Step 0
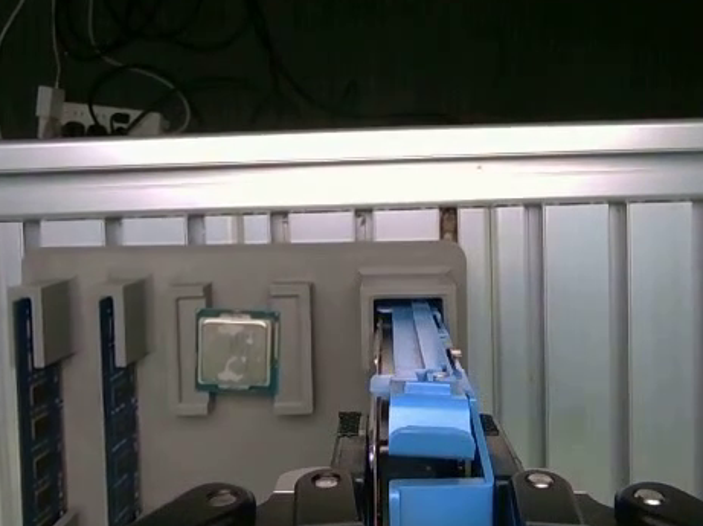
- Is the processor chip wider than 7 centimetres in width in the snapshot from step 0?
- no
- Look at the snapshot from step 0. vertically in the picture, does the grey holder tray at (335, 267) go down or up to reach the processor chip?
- down
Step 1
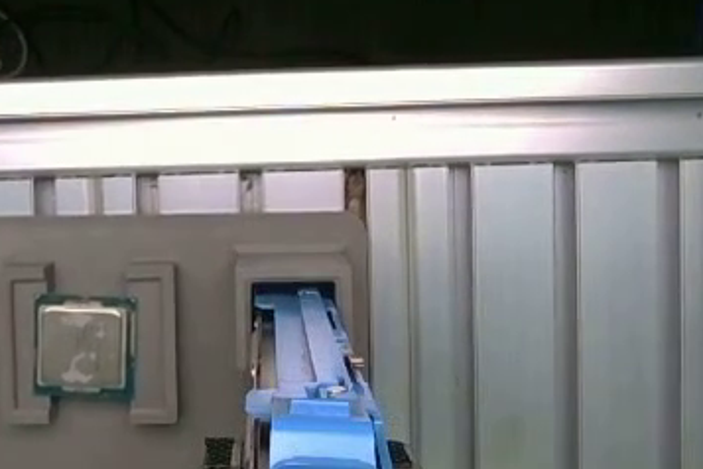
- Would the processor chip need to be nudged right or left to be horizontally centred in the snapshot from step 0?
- right
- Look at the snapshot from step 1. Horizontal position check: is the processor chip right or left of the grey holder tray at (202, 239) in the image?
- left
